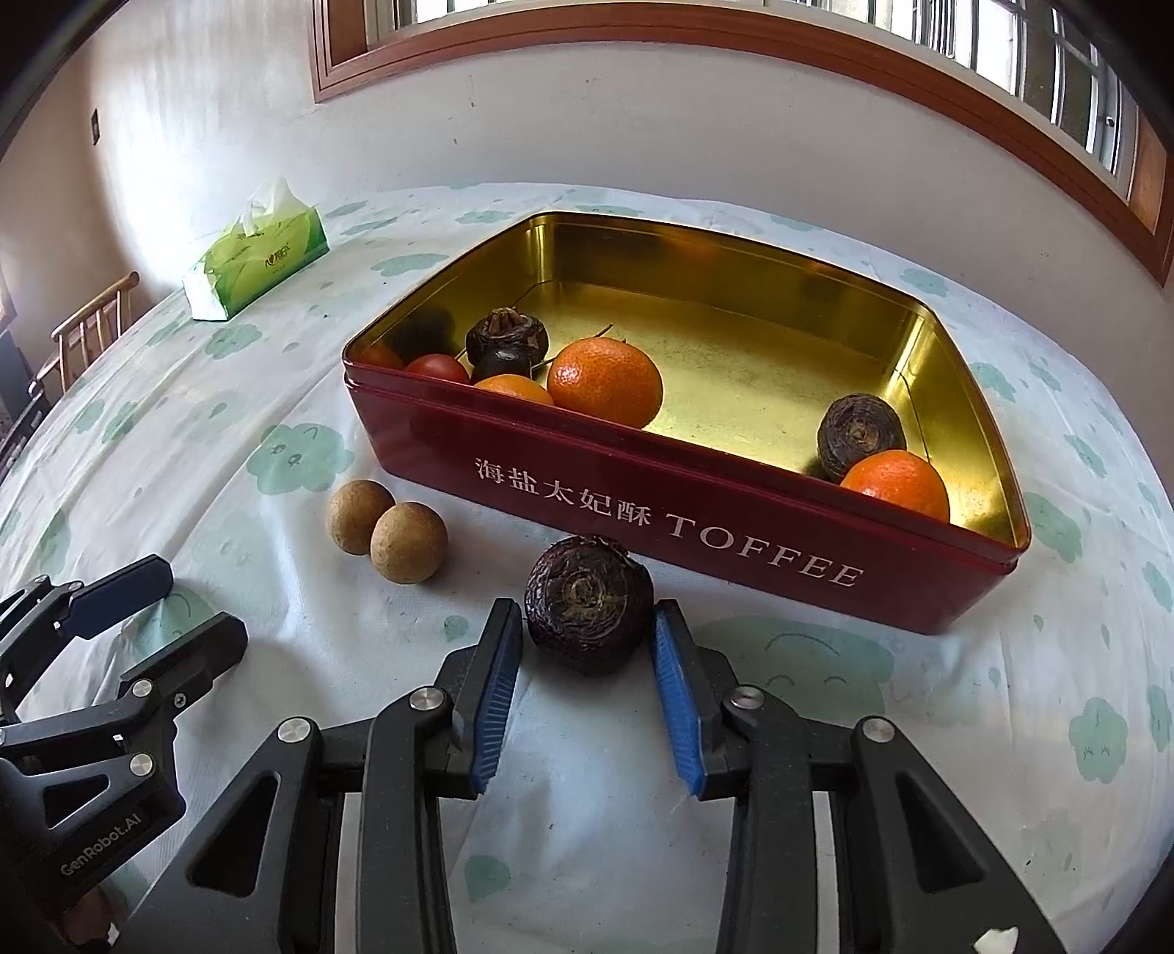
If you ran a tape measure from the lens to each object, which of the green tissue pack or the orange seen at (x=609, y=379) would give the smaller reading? the orange
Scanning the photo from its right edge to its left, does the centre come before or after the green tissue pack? before
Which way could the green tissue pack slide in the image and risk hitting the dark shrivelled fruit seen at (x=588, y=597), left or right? right
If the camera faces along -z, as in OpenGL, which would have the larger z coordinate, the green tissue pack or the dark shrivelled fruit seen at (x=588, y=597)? the dark shrivelled fruit
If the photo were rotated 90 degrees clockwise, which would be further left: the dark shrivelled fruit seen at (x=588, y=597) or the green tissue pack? the dark shrivelled fruit
